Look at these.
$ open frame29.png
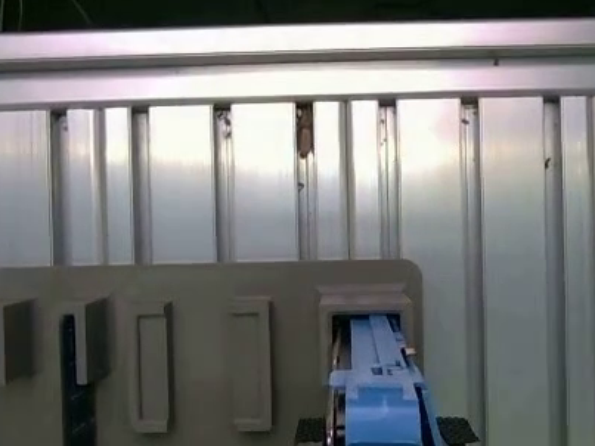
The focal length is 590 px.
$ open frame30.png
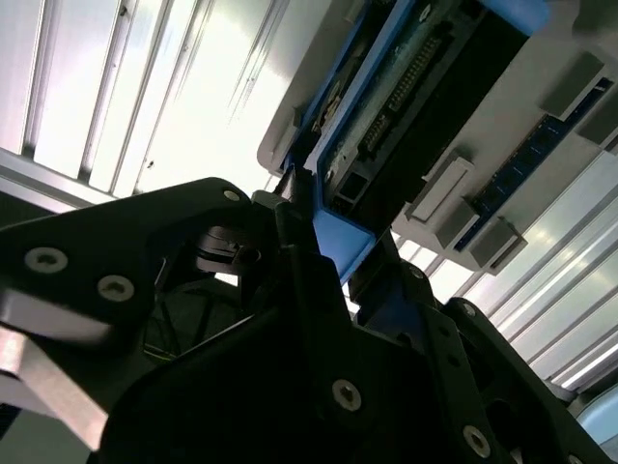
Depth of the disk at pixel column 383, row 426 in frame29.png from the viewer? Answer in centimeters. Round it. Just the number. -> 12
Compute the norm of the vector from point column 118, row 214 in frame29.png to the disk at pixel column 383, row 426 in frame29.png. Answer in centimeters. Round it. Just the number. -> 20
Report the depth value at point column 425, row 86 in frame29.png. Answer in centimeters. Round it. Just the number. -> 28
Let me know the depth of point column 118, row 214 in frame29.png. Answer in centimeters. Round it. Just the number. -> 29
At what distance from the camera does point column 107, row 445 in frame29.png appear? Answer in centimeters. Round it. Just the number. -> 28
